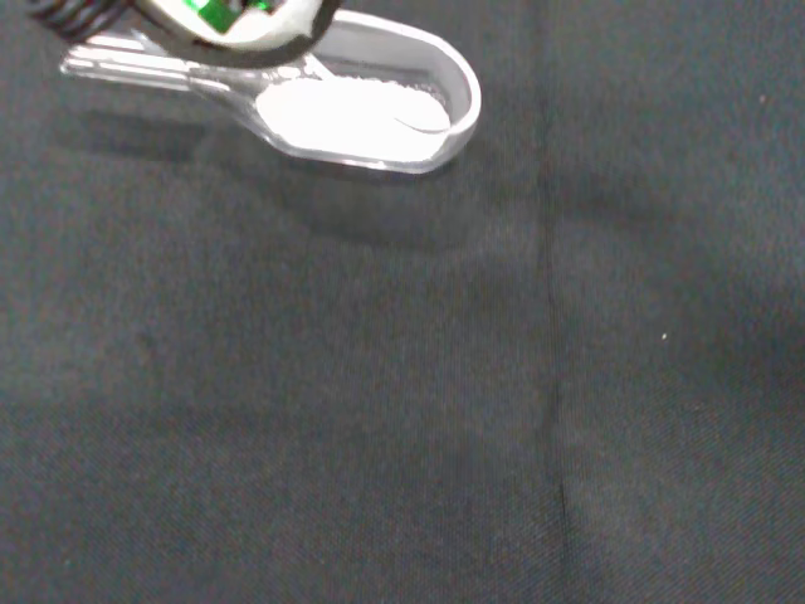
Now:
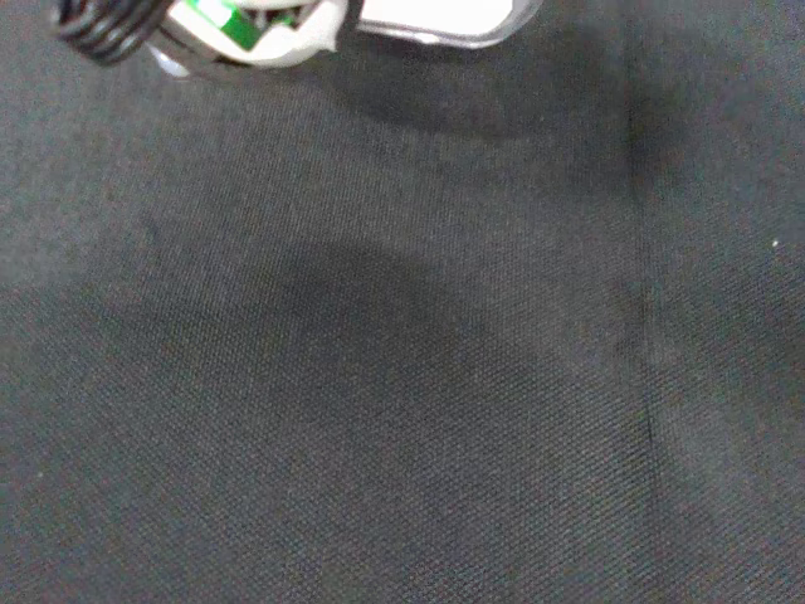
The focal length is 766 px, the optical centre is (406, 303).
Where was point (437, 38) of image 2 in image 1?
[383, 166]
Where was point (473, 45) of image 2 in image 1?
[414, 172]
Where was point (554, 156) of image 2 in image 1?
[484, 266]
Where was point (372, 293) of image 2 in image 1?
[336, 394]
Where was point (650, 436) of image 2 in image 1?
[563, 506]
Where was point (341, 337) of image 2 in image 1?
[311, 434]
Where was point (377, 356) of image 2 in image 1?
[342, 449]
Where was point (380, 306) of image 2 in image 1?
[343, 405]
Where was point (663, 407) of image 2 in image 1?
[573, 481]
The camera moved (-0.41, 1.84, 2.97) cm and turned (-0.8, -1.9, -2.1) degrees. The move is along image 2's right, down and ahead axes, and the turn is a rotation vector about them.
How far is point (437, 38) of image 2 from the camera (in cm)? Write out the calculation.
In image 1: (383, 166)
Lens distortion: small
Without the rotation = (383, 166) rotated by (0.8, 1.9, 2.1) degrees = (414, 155)
Shift in y = 155 - 38 = 117 px
Pixels from centre = 155 - 303 = -148 px
Depth = (focal length * move down - pixels from centre * move ahead) / shift = (766 * 1.84 - (-148) * 2.97) / 117 = (1409.44 - (-439.56)) / 117 = 1849 / 117 = 15.8 cm
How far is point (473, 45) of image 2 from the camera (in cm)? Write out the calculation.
In image 1: (414, 172)
Lens distortion: small
Without the rotation = (414, 172) rotated by (0.8, 1.9, 2.1) degrees = (444, 162)
Shift in y = 162 - 45 = 117 px
Pixels from centre = 162 - 303 = -141 px
Depth = (focal length * move down - pixels from centre * move ahead) / shift = (766 * 1.84 - (-141) * 2.97) / 117 = (1409.44 - (-418.77)) / 117 = 1828.21 / 117 = 15.6 cm
